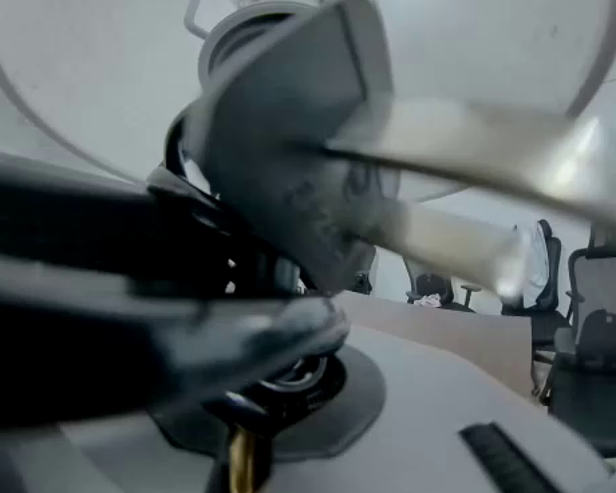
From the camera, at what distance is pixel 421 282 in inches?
77.58

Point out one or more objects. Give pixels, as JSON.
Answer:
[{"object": "brass stem", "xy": [236, 477]}]

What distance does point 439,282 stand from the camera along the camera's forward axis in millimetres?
1933

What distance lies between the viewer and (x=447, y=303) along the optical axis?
1.880 meters

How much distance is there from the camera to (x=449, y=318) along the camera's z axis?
0.898m

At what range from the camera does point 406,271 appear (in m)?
2.395

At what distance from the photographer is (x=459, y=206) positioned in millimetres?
1818

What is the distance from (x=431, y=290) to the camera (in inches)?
76.22
